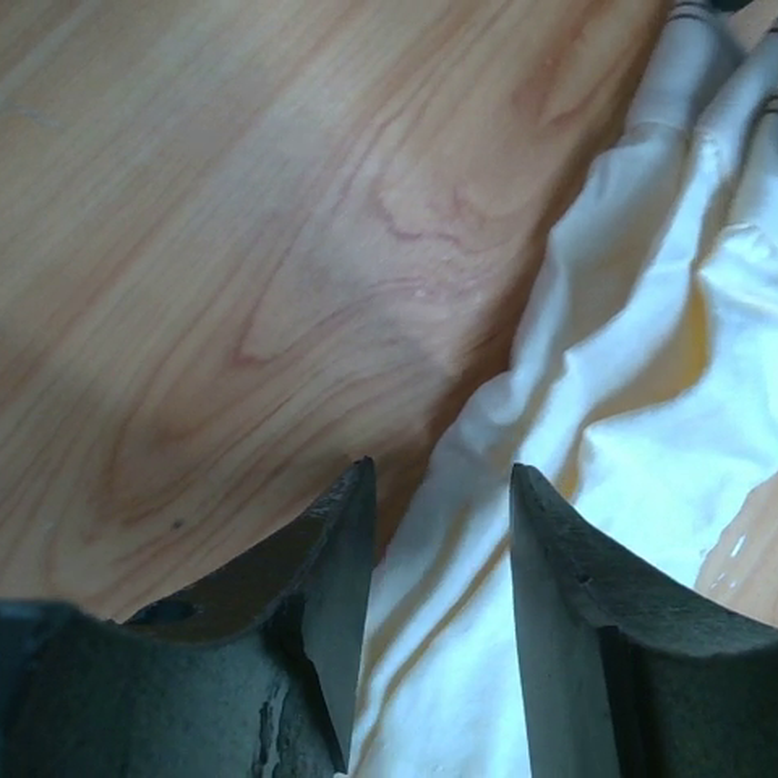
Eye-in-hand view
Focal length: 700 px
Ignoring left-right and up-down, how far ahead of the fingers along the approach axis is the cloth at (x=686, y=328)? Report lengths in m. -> It's 0.031m.
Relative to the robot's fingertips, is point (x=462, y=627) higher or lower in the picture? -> In the picture, point (x=462, y=627) appears lower than the robot's fingertips.
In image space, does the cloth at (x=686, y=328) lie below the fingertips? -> No.
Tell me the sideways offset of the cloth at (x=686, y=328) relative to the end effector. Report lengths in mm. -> Close to 55mm to the right.
